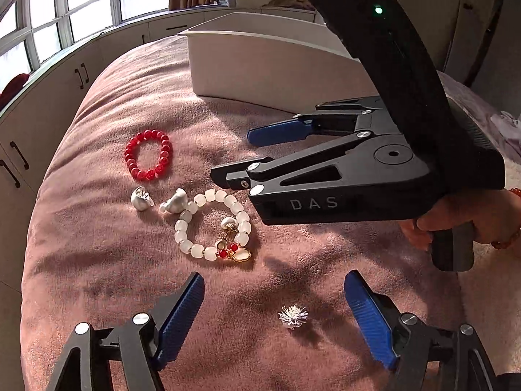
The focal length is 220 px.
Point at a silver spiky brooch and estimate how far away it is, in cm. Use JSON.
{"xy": [294, 316], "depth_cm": 14.8}
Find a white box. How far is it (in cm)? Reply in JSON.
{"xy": [270, 63], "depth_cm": 20.9}
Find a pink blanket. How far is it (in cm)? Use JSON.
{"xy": [106, 256], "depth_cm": 15.0}
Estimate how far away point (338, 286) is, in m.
0.17
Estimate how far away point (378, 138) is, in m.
0.09
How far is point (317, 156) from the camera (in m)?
0.10
